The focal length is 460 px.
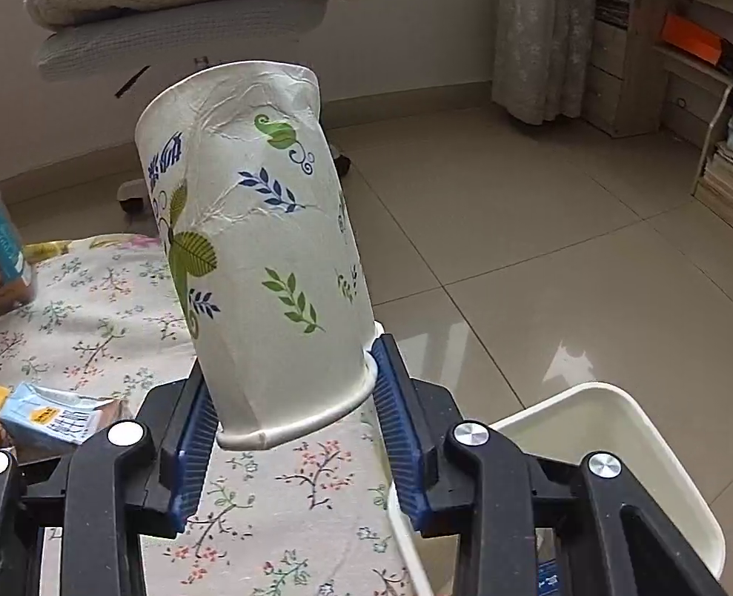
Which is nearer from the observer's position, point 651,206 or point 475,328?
point 475,328

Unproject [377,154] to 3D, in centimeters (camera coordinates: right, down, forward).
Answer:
(3.5, -38.7, 120.3)

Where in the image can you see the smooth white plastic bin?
[665,479]

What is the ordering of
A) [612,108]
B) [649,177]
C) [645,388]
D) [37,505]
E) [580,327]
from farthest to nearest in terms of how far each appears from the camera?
[612,108] > [649,177] > [580,327] > [645,388] > [37,505]

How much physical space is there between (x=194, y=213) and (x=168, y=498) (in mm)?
57

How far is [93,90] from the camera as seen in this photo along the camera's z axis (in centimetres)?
101.2

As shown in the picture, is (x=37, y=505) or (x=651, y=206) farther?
(x=651, y=206)

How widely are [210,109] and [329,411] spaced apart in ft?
0.235

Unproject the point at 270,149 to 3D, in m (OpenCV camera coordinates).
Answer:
(-0.021, -0.033, 0.095)

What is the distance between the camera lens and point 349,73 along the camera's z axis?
1269 mm

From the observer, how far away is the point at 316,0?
1.825 ft

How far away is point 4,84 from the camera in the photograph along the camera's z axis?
34.29 inches

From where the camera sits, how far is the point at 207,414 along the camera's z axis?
0.304 ft

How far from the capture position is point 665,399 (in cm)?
62.8

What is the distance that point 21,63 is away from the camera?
2.821 ft

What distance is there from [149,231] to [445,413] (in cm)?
103.9

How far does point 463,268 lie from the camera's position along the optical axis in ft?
2.852

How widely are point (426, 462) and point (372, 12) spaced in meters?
1.381
